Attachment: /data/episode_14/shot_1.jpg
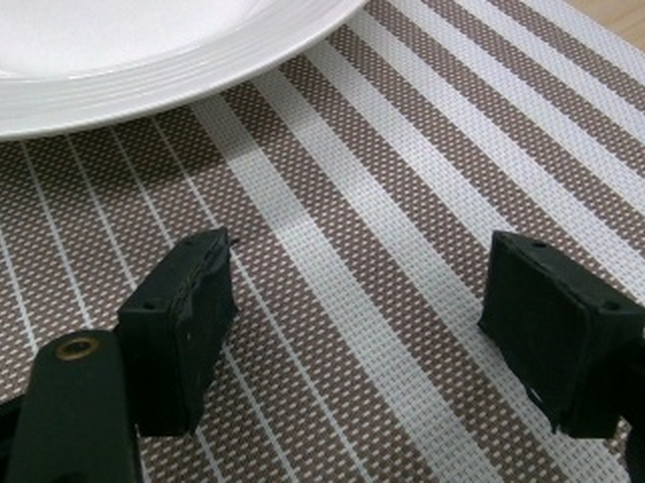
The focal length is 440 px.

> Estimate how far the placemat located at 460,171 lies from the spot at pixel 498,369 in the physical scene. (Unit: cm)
5.8 centimetres
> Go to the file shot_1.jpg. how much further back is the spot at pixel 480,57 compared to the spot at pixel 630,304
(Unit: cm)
9.1 centimetres
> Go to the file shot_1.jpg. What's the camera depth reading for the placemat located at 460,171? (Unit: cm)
12.9 centimetres
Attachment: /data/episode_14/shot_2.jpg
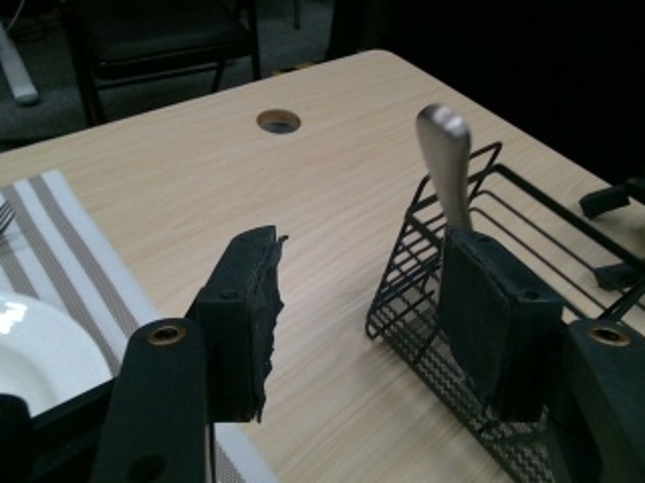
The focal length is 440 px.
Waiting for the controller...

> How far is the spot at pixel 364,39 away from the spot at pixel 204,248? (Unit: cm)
151.0 centimetres
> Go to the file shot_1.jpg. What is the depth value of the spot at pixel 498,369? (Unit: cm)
10.0 centimetres
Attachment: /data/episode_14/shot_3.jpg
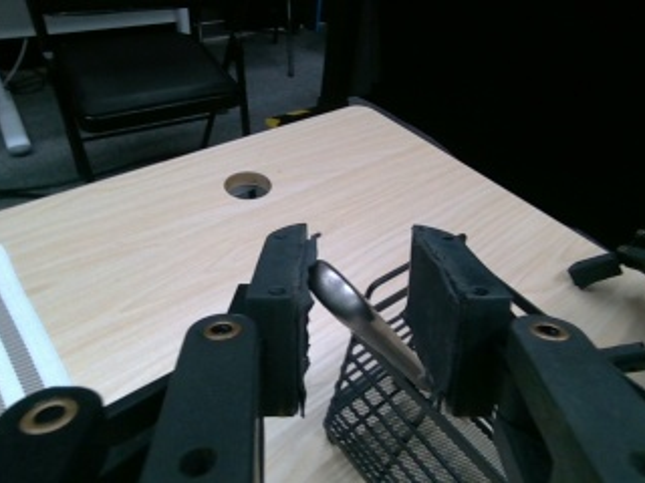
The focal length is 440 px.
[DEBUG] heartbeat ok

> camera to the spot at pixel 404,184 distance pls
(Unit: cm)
49.2 centimetres
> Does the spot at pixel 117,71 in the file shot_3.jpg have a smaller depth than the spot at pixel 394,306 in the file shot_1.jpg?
nope
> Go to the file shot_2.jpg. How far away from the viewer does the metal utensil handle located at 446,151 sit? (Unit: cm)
12.3 centimetres
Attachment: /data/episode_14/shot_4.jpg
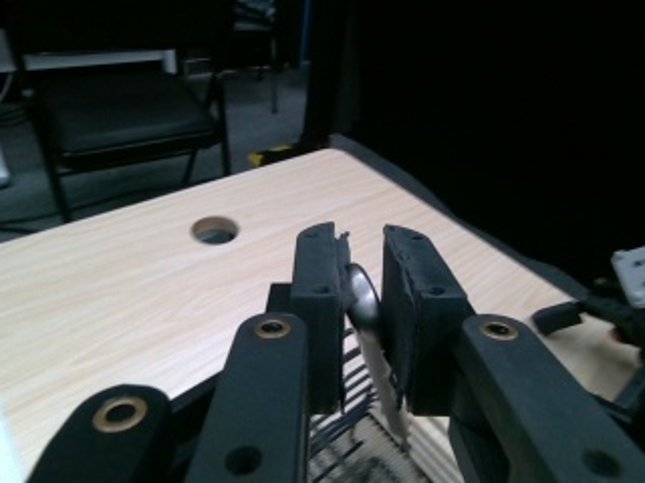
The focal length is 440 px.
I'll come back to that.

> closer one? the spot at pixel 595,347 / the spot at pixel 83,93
the spot at pixel 595,347
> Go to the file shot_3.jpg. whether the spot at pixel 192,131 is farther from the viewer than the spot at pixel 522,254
yep
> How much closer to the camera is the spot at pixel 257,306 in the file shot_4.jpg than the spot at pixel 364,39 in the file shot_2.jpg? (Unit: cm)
124.6 centimetres
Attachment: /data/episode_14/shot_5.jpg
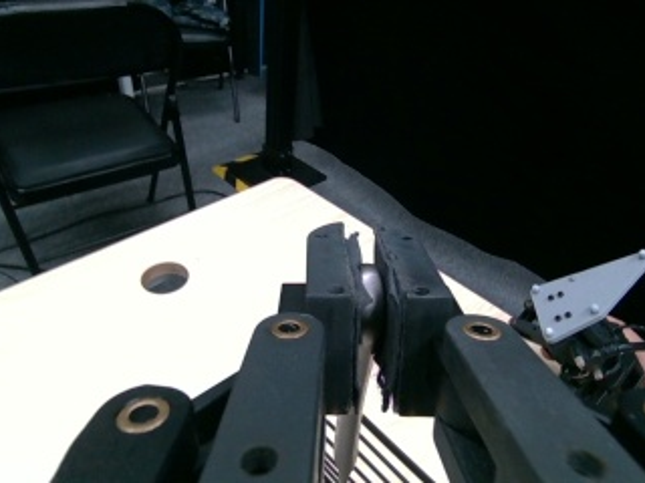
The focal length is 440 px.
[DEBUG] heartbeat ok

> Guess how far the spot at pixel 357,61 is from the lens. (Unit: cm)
141.5 centimetres
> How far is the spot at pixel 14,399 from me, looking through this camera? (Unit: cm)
35.3 centimetres
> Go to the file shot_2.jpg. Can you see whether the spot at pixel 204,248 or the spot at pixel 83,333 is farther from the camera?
the spot at pixel 204,248
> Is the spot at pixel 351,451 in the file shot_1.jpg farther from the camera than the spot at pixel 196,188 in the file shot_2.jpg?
nope
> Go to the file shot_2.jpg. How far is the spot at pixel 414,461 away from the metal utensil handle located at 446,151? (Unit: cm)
21.3 centimetres
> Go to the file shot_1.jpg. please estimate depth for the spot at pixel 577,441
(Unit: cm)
9.3 centimetres
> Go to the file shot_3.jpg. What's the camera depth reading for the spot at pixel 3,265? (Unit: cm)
35.5 centimetres
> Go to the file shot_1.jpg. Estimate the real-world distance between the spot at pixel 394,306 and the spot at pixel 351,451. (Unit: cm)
3.4 centimetres
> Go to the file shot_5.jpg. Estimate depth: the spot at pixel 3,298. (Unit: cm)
43.1 centimetres
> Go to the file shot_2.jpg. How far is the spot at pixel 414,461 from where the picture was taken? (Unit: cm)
26.3 centimetres
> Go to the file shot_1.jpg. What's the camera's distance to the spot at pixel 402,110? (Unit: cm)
14.2 centimetres
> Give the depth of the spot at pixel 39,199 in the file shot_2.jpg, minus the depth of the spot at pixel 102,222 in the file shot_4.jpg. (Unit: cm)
-7.9 centimetres
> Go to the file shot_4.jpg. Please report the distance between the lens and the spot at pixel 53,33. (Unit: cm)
82.6 centimetres
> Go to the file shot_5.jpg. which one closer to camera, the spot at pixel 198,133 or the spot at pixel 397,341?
the spot at pixel 397,341
